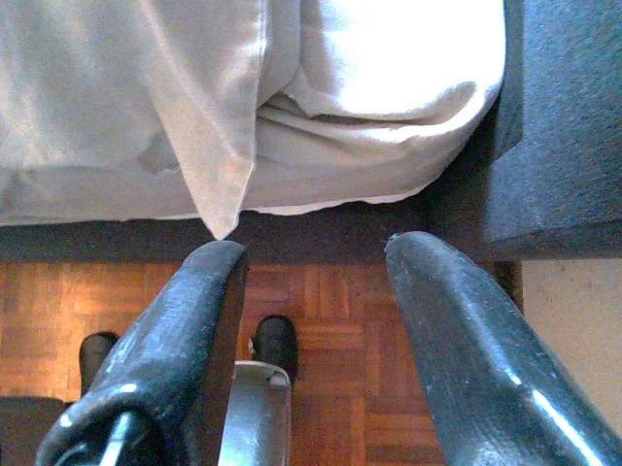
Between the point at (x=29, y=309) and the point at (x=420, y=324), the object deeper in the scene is the point at (x=29, y=309).
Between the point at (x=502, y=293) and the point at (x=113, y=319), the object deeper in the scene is the point at (x=113, y=319).
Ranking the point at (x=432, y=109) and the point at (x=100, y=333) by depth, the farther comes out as the point at (x=100, y=333).
